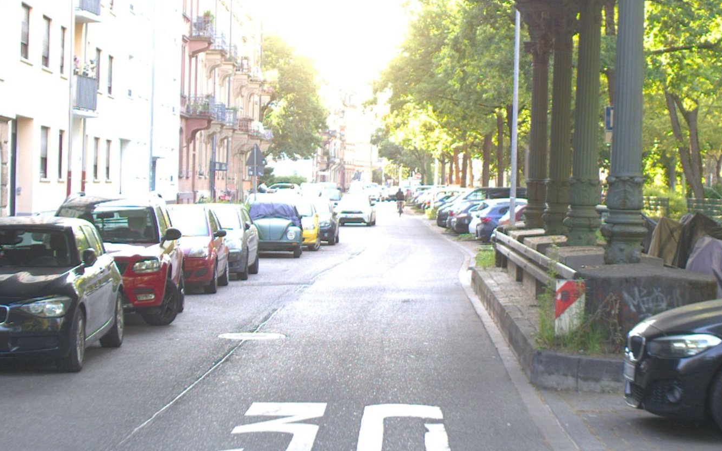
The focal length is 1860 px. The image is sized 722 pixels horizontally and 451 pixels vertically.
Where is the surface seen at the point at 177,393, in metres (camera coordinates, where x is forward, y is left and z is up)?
(15.94, 1.58, -1.43)

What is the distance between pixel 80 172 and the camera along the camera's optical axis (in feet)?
165

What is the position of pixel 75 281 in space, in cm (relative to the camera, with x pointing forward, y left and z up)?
(1747, 268, -53)

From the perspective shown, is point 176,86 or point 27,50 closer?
point 27,50

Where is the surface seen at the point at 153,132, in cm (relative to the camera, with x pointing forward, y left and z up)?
(6698, 748, 334)

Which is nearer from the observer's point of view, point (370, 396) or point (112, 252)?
point (370, 396)

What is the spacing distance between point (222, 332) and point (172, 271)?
3.67 feet

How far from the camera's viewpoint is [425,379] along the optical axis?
17047mm

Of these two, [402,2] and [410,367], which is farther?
[402,2]

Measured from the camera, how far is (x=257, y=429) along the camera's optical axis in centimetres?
1348

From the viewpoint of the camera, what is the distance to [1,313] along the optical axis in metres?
16.8

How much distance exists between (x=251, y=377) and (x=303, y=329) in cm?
553

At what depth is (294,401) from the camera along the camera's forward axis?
15.4 m

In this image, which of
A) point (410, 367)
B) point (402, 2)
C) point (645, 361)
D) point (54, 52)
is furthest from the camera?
point (402, 2)

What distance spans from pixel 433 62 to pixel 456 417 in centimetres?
6497

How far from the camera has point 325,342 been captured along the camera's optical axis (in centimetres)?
2130

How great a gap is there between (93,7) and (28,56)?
32.6 feet

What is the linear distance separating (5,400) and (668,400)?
5713 mm

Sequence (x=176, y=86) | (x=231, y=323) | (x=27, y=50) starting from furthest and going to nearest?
(x=176, y=86) → (x=27, y=50) → (x=231, y=323)

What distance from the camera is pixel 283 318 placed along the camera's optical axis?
2476cm

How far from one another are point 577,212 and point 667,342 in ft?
44.9

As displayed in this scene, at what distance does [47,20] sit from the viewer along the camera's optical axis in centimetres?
4434

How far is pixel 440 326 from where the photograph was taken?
919 inches
